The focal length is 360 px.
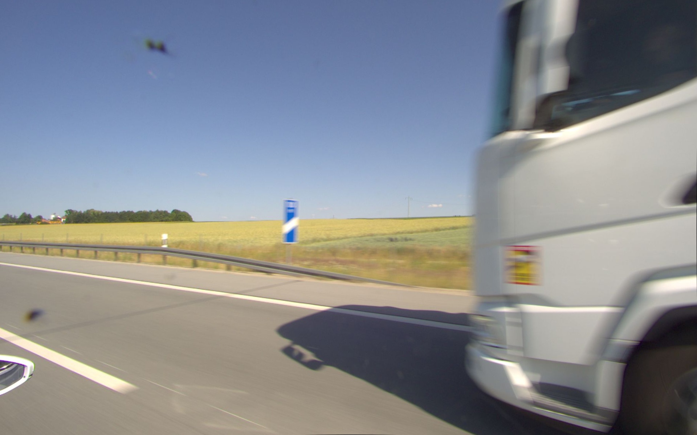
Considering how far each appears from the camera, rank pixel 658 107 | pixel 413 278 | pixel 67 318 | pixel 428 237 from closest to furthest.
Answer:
pixel 658 107 < pixel 67 318 < pixel 413 278 < pixel 428 237

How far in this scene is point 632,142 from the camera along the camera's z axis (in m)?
2.07

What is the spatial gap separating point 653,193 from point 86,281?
40.7 feet

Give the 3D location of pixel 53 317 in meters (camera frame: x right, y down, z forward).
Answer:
(-5.03, 1.53, 6.07)

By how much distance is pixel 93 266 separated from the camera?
13941 millimetres

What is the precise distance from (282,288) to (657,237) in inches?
312

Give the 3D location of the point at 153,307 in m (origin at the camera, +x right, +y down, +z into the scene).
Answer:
(-3.75, 1.54, 6.84)

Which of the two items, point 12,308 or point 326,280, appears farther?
point 326,280

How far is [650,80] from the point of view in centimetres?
198

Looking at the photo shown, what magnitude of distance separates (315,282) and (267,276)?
2.17m

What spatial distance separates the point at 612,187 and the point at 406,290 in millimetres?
6883

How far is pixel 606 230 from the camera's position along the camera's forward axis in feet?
7.11

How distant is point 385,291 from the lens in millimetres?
8501

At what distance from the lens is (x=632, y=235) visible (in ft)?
6.80

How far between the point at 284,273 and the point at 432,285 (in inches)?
182

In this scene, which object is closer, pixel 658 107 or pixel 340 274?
pixel 658 107

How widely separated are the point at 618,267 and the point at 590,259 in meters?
0.17

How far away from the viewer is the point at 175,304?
7.01 meters

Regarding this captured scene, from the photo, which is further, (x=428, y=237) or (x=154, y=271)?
(x=428, y=237)

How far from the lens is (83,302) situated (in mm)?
7319

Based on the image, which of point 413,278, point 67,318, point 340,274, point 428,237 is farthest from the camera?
point 428,237

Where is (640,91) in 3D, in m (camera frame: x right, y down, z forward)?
(1.69, -0.74, 2.07)

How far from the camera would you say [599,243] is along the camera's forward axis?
2.20 meters
